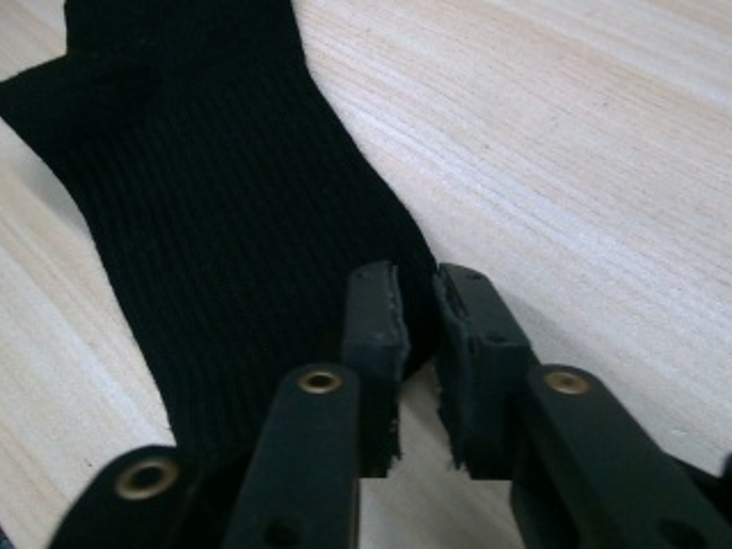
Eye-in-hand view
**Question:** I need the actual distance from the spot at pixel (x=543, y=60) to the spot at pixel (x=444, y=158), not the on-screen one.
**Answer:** Roughly 4.0 centimeters.

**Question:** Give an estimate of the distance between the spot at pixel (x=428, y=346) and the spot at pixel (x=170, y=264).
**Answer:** Roughly 6.6 centimeters.

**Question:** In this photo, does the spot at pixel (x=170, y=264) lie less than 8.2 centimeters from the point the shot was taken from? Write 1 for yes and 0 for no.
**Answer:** 0

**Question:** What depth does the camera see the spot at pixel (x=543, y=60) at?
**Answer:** Roughly 13.5 centimeters.

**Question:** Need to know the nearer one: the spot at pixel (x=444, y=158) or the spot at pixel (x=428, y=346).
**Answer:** The spot at pixel (x=428, y=346).

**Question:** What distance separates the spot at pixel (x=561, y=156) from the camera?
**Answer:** Roughly 12.5 centimeters.

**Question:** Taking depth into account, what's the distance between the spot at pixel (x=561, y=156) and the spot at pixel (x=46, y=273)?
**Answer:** Roughly 14.7 centimeters.

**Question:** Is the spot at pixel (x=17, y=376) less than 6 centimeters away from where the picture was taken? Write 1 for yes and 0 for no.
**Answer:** 0

